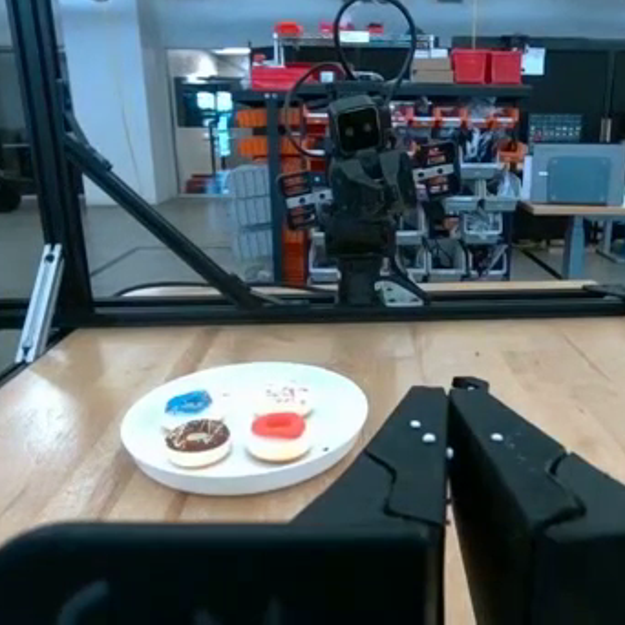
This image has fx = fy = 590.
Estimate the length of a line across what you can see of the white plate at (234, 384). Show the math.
True size ≈ 18.2 cm
Opposite edges: (125, 444), (366, 413)
Size in the image = √((366 − 125)² + (444 − 413)²) = 243 px
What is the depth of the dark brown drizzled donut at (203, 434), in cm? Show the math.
True size ≈ 4.5 cm
Opposite edges: (167, 443), (228, 428)
Size in the image = √((228 − 167)² + (443 − 428)²) = 63 px
Distance = focal length × true size ÷ size in the image = 590 × 4.5 ÷ 63 = 42.1 cm
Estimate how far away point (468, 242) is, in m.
2.416
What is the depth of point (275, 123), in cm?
275.3
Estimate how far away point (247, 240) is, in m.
2.858
